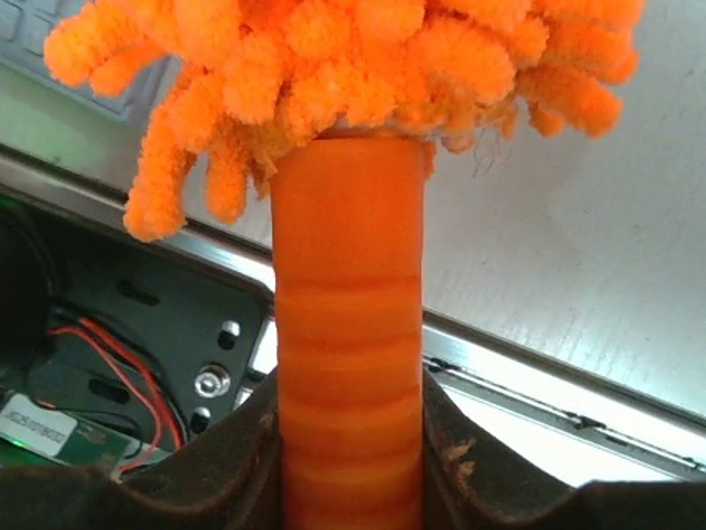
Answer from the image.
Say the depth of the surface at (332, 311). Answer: approximately 3.5 inches
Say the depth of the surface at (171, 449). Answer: approximately 8.8 inches
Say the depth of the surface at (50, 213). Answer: approximately 8.5 inches
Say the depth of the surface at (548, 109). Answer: approximately 3.8 inches
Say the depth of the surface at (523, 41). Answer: approximately 3.1 inches
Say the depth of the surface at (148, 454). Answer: approximately 8.8 inches
